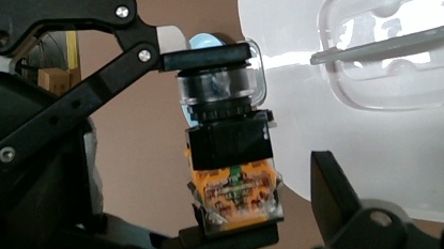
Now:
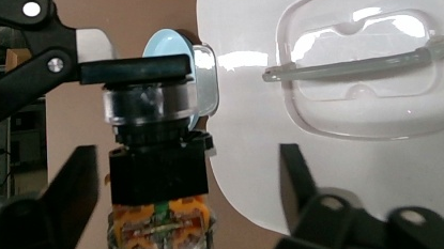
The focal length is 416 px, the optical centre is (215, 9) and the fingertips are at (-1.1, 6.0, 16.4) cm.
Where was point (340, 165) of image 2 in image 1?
[386, 135]
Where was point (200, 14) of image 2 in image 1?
[242, 12]
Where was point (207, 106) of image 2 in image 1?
[256, 95]
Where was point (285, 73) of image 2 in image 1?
[329, 55]
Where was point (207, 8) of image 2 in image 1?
[248, 5]
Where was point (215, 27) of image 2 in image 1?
[258, 22]
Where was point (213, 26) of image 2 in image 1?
[256, 21]
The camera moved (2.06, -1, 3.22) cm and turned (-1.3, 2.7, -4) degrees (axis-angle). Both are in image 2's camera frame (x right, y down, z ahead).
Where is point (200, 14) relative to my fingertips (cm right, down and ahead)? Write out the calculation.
In image 1: (242, 12)
Lens distortion: small
Without the rotation = (242, 12) rotated by (1.3, -2.7, 4) degrees = (222, 4)
Parallax in x = 222 − 200 = 22 px
Pixels from centre = 222 − 215 = 7 px
Depth = (focal length × move right − pixels from centre × move ahead) / parallax = (416 × 2.06 − 7 × 3.22) / 22 = (856.96 − 22.54) / 22 = 834.42 / 22 = 37.9 cm
Right of the camera = (x − centre x) × depth / focal length = (200 − 215) × 37.9 / 416 = -1.4 cm
Down from the camera = (y − centre y) × depth / focal length = (14 − 9) × 37.9 / 416 = 0.5 cm
From the fingertips = (right, down, depth) − fingertips = (-1.4, 0.5, 37.9) − (-1.1, 6.0, 16.4) = (-0.3, -5.5, 21.5) cm
Between the fingers? no
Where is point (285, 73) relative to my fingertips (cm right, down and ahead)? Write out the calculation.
In image 1: (329, 55)
Lens distortion: small
Without the rotation = (329, 55) rotated by (1.3, -2.7, 4) degrees = (305, 52)
Parallax in y = 52 − 73 = -21 px
Pixels from centre = 52 − 9 = 43 px
Depth = (focal length × move down − pixels from centre × move ahead) / parallax = (416 × (-1) − 43 × 3.22) / (-21) = (-416 − 138.46) / (-21) = -554.46 / (-21) = 26.4 cm
Right of the camera = (x − centre x) × depth / focal length = (285 − 215) × 26.4 / 416 = 4.4 cm
Down from the camera = (y − centre y) × depth / focal length = (73 − 9) × 26.4 / 416 = 4.1 cm
From the fingertips = (right, down, depth) − fingertips = (4.4, 4.1, 26.4) − (-1.1, 6.0, 16.4) = (5.5, -1.9, 10.0) cm
Between the fingers? no
